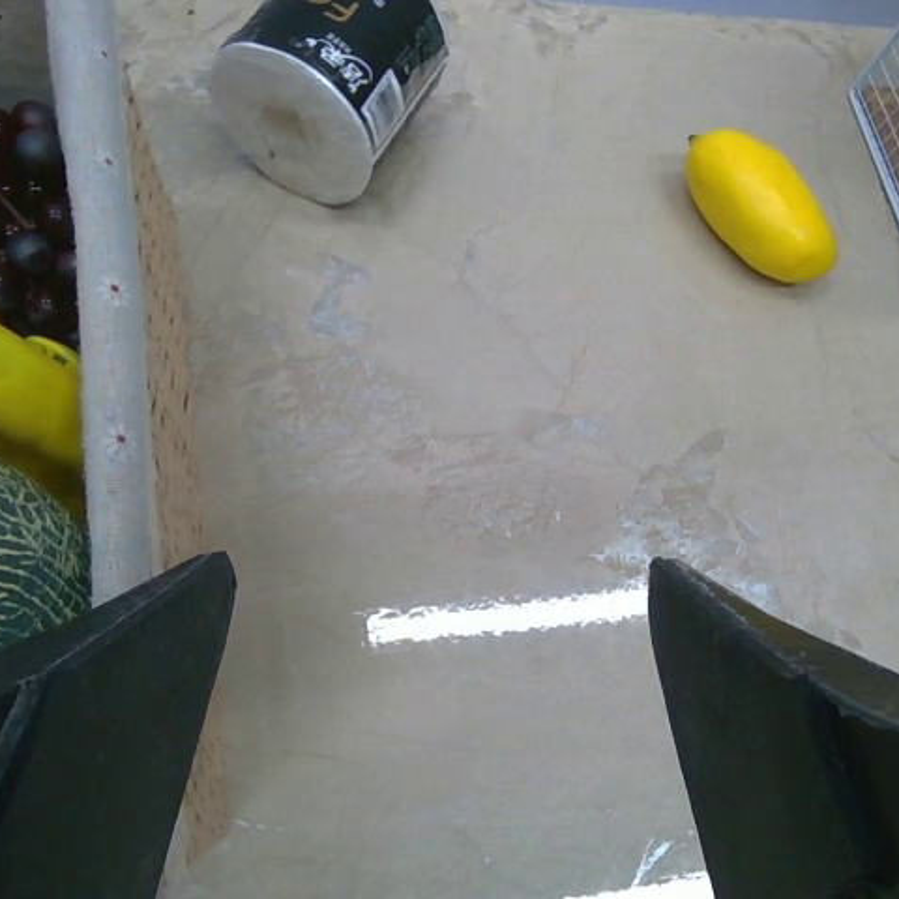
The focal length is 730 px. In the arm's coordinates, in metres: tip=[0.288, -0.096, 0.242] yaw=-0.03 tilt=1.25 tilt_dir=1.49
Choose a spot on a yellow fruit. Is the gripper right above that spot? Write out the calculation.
Yellow fruit: pixel (751, 195)
Going straight down, the gripper lands at: (384, 688)
Error right in the picture ≈ 0.211 m
Error up in the picture ≈ 0.289 m
Picture right, in the arm's axes = (cos(yaw), sin(yaw)) = (cos(-0.03), sin(-0.03)) = (1.000, -0.030)
Picture up, in the arm's axes = (-sin(yaw), cos(yaw)) = (0.030, 1.000)
Move = error right × picture right + error up × picture up = 0.211 × (1.000, -0.030) + 0.289 × (0.030, 1.000) = (0.220, 0.283) m
Target = tip + move = (0.288, -0.096) + (0.220, 0.283) = (0.508, 0.187) m
Length of the move = √(0.220² + 0.283²) = 0.358 m
Lined up (within 0.02 m)? 0.358 ≥ 0.02, so no
